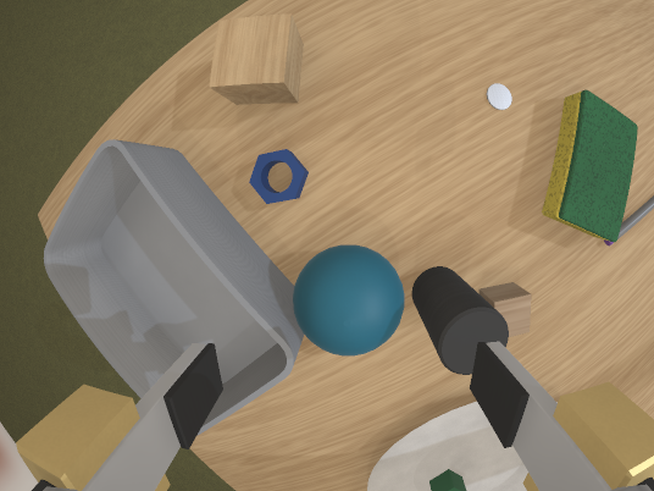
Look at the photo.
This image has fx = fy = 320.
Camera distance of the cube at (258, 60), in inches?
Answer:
6.1 in.
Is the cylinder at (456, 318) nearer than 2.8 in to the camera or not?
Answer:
No.
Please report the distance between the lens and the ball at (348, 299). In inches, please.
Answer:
6.1 in.
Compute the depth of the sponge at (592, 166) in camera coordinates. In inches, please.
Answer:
6.3 in.
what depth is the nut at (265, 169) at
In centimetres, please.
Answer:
19.9 cm.
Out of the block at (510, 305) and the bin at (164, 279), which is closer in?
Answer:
The block.
